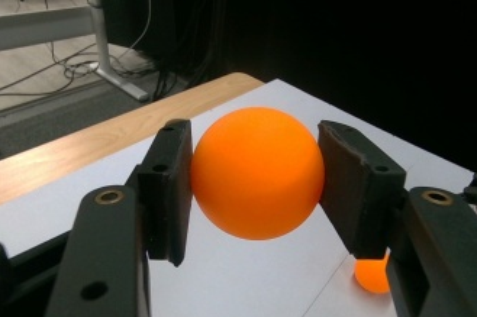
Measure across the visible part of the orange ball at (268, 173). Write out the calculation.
Physical size ≈ 4.4 cm
Endpoints: (192, 173), (324, 173)
Size in pixels = 324 − 192 = 132 px
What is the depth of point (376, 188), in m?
0.08
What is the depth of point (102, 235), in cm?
6.4
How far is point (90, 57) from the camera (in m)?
2.23
